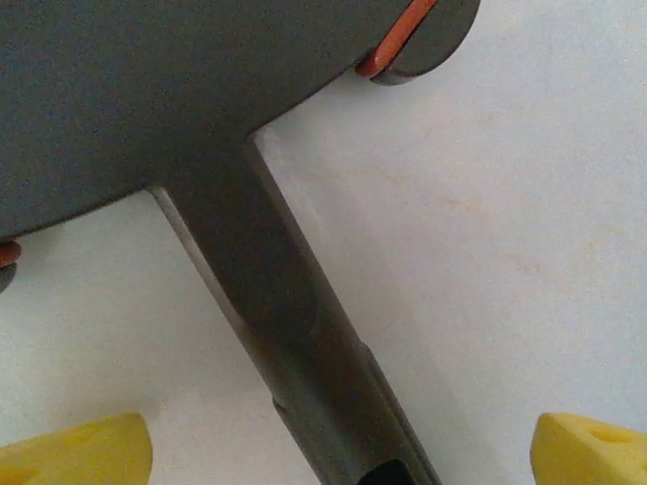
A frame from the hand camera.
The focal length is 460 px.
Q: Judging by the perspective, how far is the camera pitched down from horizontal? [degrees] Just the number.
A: 70
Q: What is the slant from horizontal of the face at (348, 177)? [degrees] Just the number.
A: 0
